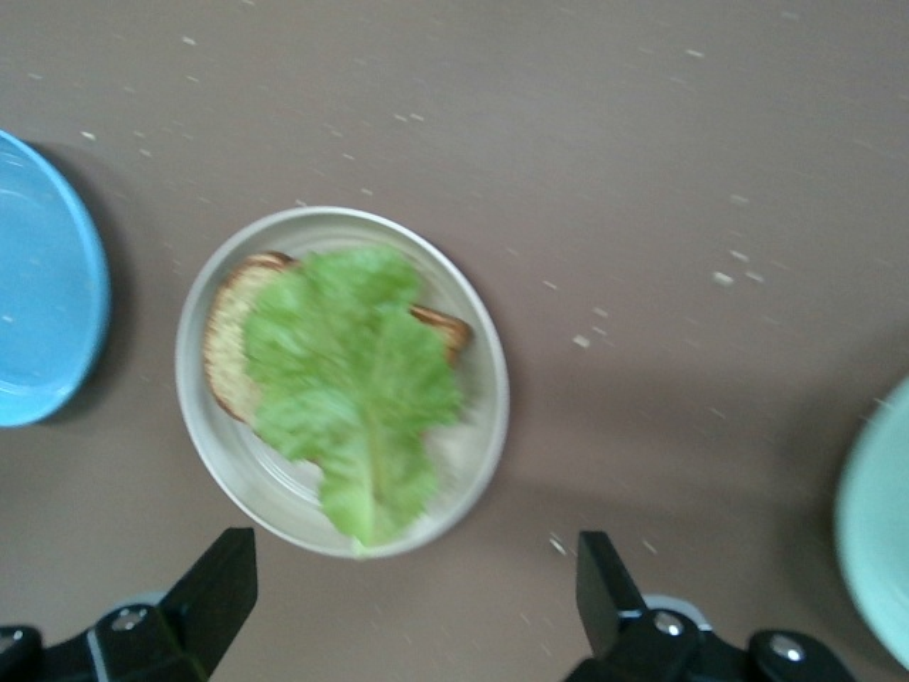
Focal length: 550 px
[request] Does the TCP fall short of the mint-green plate at (872,503) after 40 mm along its heading?
[reply] yes
[request] With respect to the gripper, is the lettuce leaf at (355,377) located on the left or on the right? Reply in plain English.
[reply] I'd say left.
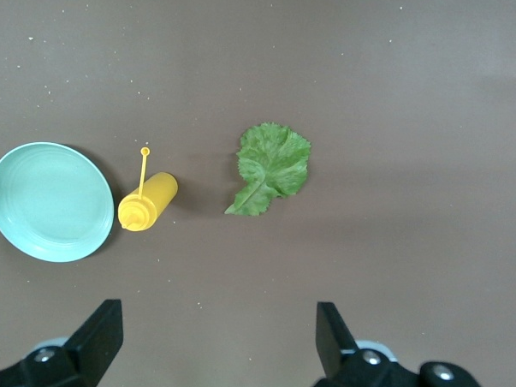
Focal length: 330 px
[request] Does the TCP fall short of the green lettuce leaf at (273,155) after 860 mm along its heading?
[reply] no
[request] With respect to the gripper, is the green lettuce leaf at (273,155) located on the left or on the right? Reply in plain English.
[reply] I'd say right.
